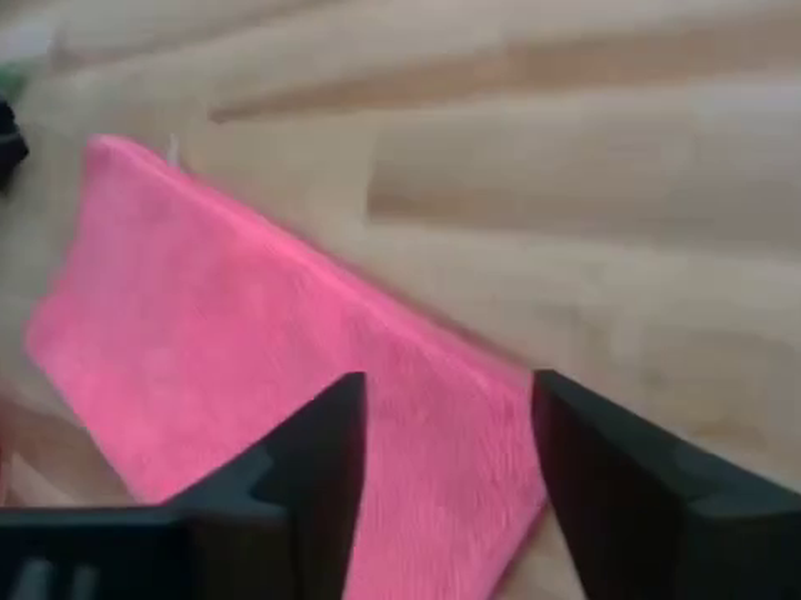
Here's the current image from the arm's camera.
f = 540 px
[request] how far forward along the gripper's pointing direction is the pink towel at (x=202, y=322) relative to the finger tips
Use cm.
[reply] ~13.9 centimeters
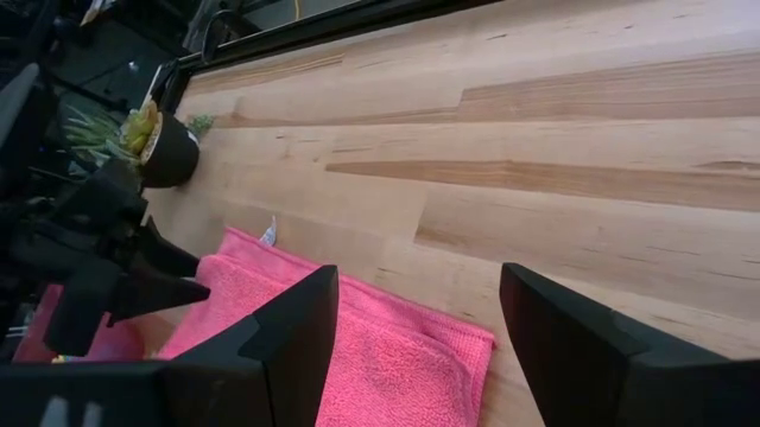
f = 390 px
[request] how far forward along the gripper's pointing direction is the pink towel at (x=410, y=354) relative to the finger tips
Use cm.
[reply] ~9.2 centimeters
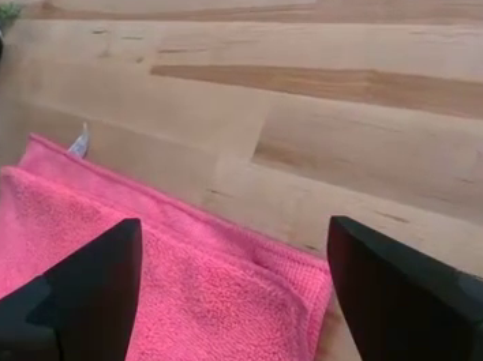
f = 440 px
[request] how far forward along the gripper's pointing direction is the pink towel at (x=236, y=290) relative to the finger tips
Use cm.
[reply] ~9.8 centimeters
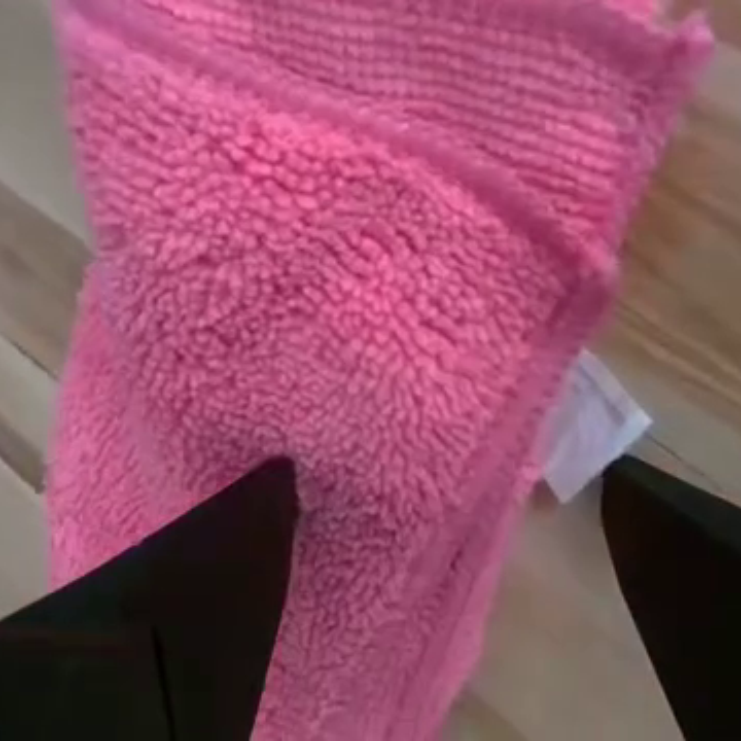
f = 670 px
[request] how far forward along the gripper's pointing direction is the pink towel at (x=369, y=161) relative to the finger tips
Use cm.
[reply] ~1.9 centimeters
